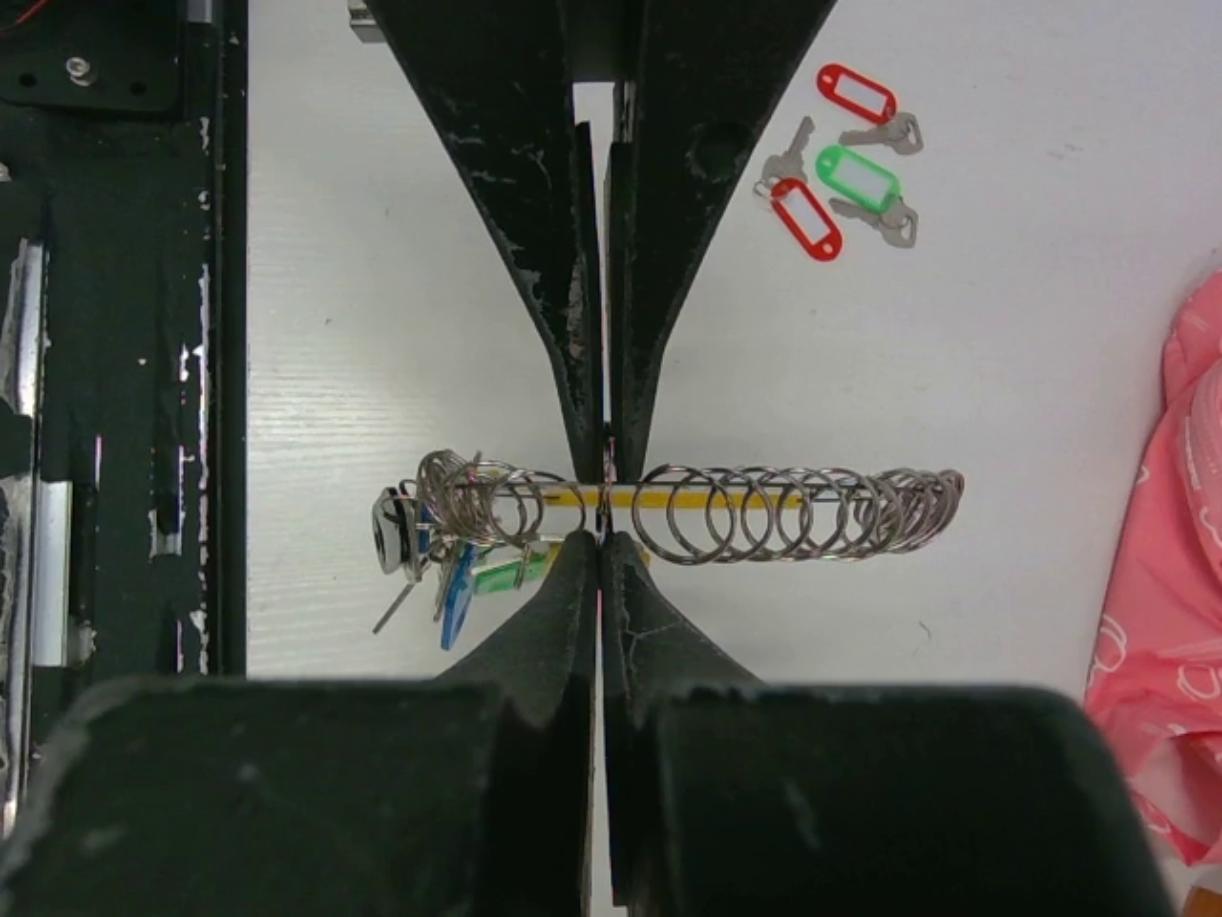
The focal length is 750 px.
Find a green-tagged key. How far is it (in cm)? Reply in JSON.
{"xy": [842, 170], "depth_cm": 39.7}
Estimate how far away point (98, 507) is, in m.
0.286
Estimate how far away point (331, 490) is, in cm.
30.9
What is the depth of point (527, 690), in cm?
7.2
